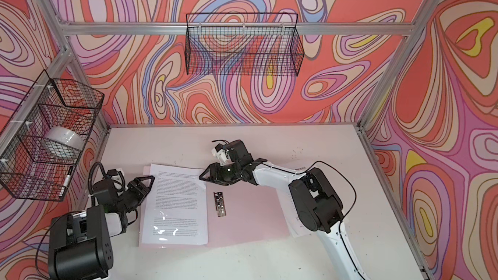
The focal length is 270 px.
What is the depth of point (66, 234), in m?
0.489
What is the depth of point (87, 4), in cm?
87.4
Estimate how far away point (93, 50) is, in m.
0.993
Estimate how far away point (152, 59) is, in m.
1.038
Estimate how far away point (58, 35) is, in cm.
91.5
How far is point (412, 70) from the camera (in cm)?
98.5
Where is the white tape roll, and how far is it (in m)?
(64, 142), 0.744 m
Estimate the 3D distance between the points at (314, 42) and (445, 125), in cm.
49.9
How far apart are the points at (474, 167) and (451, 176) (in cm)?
8.4
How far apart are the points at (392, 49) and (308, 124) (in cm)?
43.6
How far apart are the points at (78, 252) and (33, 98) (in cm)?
53.4
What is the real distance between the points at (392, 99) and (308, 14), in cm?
49.1
